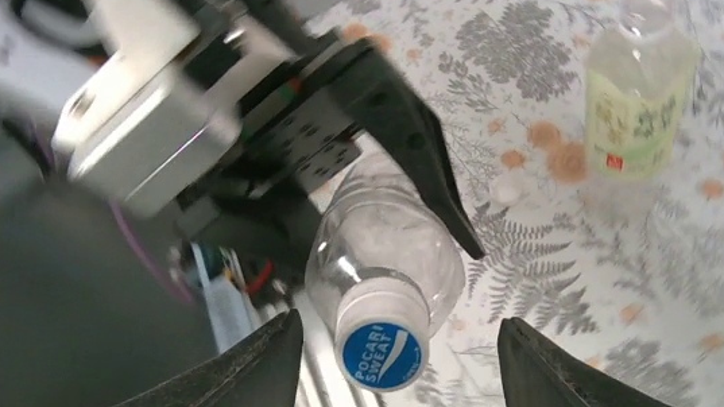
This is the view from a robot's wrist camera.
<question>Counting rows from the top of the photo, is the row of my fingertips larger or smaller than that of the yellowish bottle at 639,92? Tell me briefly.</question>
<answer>The row number is larger for the fingertips.</answer>
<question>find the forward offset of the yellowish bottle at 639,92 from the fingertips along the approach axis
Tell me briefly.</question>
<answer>19.9cm.</answer>
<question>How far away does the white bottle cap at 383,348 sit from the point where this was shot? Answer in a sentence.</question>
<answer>It's roughly 16.1cm from the lens.</answer>
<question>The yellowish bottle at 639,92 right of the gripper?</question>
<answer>yes</answer>
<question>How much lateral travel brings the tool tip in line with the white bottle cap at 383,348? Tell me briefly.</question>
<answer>Best guess: 0.5cm left.</answer>
